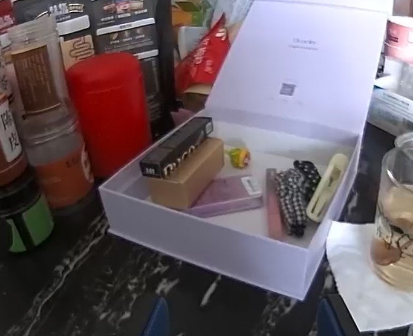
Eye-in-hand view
From the viewpoint of this photo, the open lilac gift box at 227,248 is 313mm away.
The actual distance between the open lilac gift box at 227,248 and the spot at 391,25 is close to 464mm.
Of the spot at 240,289 and the black lipstick box at 179,148, nearest the camera position is the spot at 240,289.
From the camera's viewpoint, the closer of the spot at 411,175 and the spot at 42,86 is the spot at 411,175.
Measured from the camera, the farther of the spot at 298,235 and the spot at 126,7 is the spot at 126,7.
Relative to the camera, the spot at 391,25 sits at a depth of 524mm.
